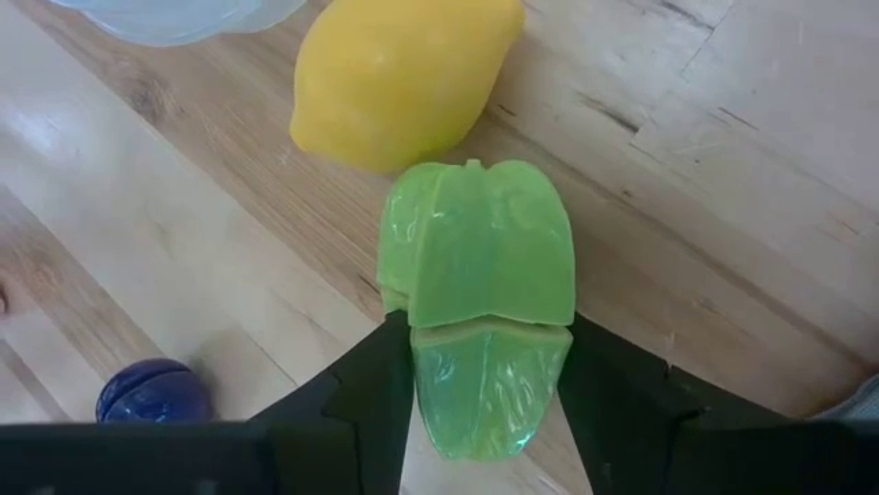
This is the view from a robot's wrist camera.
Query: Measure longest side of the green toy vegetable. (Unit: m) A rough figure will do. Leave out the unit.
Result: 0.06
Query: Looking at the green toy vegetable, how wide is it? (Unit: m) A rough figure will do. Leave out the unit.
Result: 0.03
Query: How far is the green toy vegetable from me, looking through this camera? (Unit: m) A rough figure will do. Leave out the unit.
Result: 0.09
